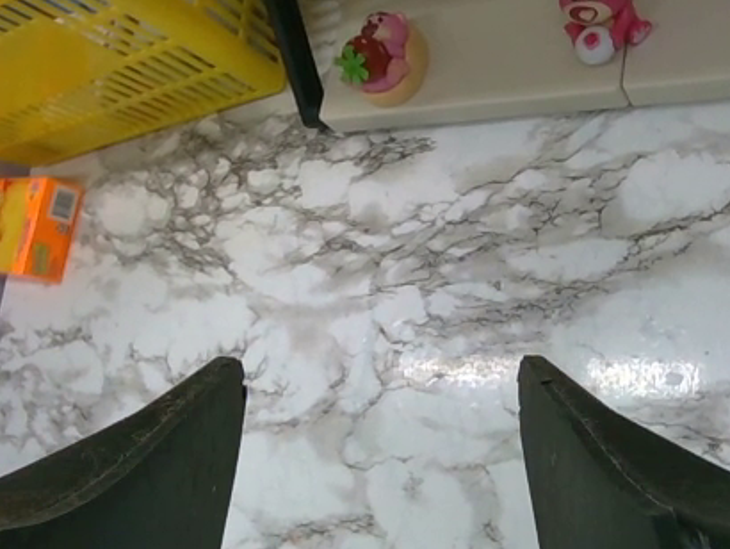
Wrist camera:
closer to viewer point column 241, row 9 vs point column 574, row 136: point column 574, row 136
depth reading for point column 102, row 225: 72.5 centimetres
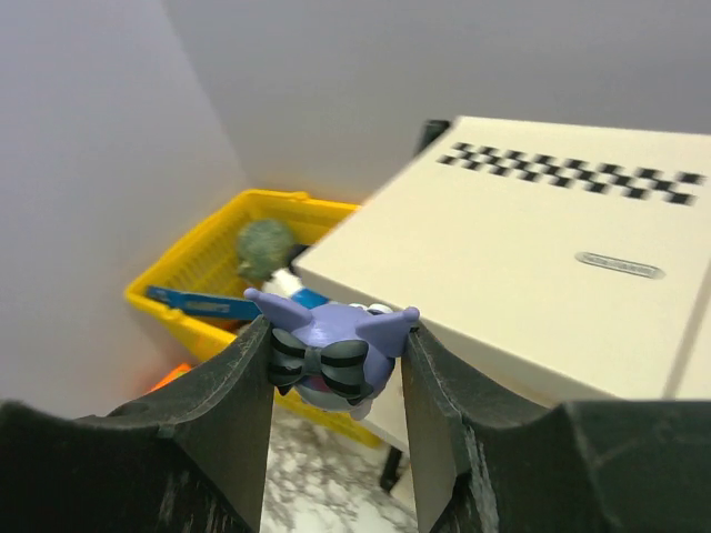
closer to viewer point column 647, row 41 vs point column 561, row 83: point column 647, row 41
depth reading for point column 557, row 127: 37.5 centimetres
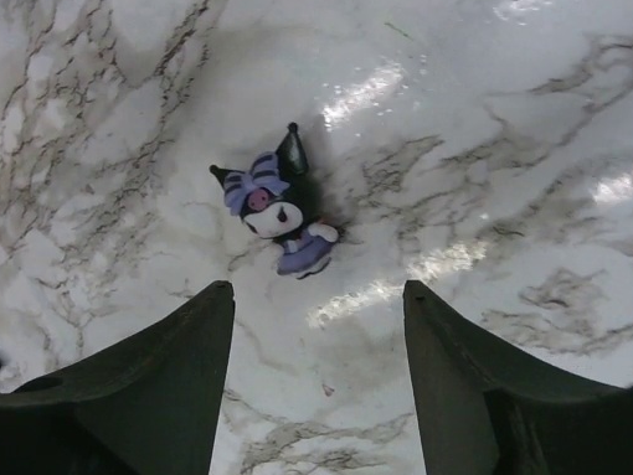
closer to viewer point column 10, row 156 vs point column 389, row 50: point column 389, row 50
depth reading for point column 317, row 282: 25.6 centimetres
